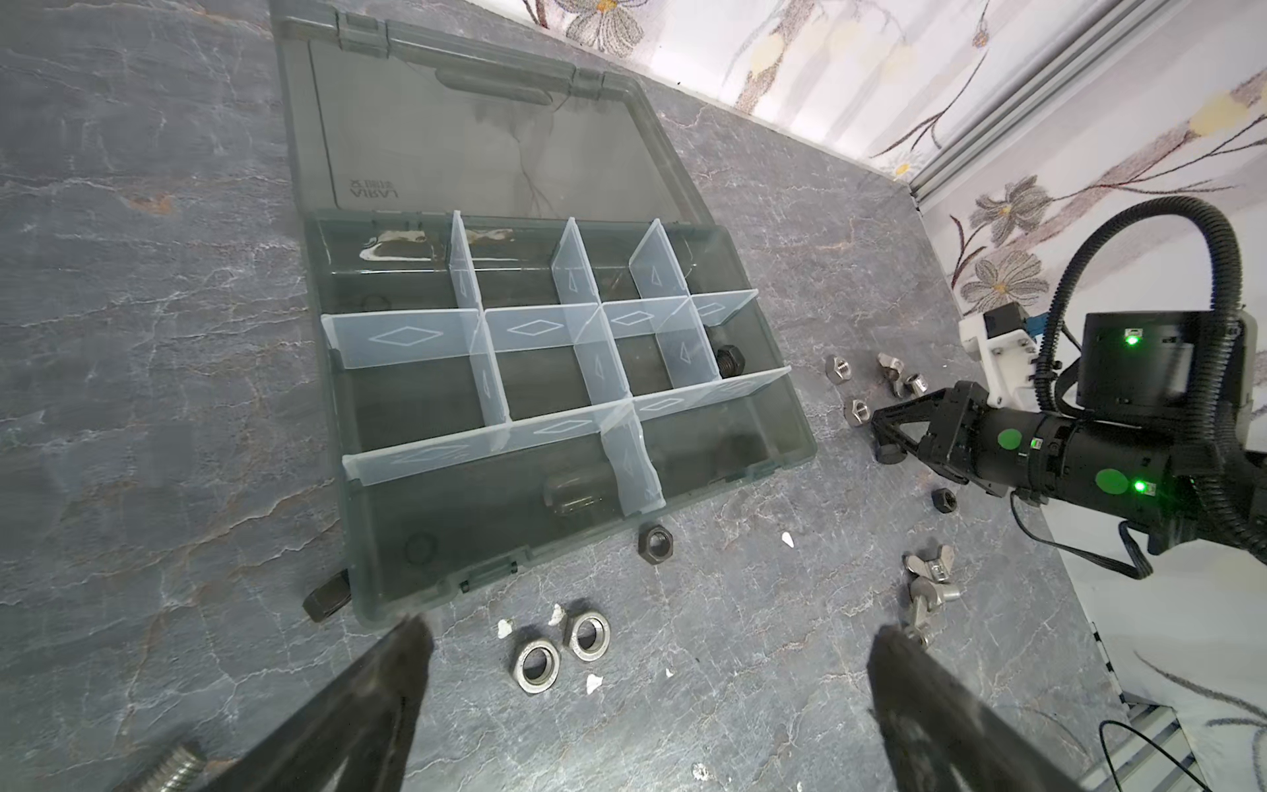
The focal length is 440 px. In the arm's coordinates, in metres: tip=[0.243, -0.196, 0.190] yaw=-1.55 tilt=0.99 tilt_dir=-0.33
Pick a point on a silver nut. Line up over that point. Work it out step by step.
Silver nut: pixel (591, 620)
Spot straight below the gripper: (488, 628)
Offset right in the picture ≈ 0.057 m
Offset up in the picture ≈ 0.004 m
Picture right, in the arm's axes = (cos(yaw), sin(yaw)) = (cos(-1.55), sin(-1.55)) = (0.021, -1.000)
Picture up, in the arm's axes = (-sin(yaw), cos(yaw)) = (1.000, 0.021)
Move = offset right × picture right + offset up × picture up = 0.057 × (0.021, -1.000) + 0.004 × (1.000, 0.021) = (0.005, -0.057) m
Target = tip + move = (0.243, -0.196) + (0.005, -0.057) = (0.248, -0.253) m
Length of the move = √(0.005² + (-0.057)²) = 0.057 m
Lined up before moving (within 0.02 m)? 0.057 ≥ 0.02, so no
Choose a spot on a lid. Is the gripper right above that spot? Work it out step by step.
Lid: pixel (437, 122)
Spot straight below the gripper: (488, 628)
Offset right in the picture ≈ -0.084 m
Offset up in the picture ≈ 0.329 m
Picture right, in the arm's axes = (cos(yaw), sin(yaw)) = (cos(-1.55), sin(-1.55)) = (0.021, -1.000)
Picture up, in the arm's axes = (-sin(yaw), cos(yaw)) = (1.000, 0.021)
Move = offset right × picture right + offset up × picture up = -0.084 × (0.021, -1.000) + 0.329 × (1.000, 0.021) = (0.327, 0.091) m
Target = tip + move = (0.243, -0.196) + (0.327, 0.091) = (0.570, -0.105) m
Length of the move = √(0.327² + 0.091²) = 0.339 m
Lined up (within 0.02 m)? 0.339 ≥ 0.02, so no
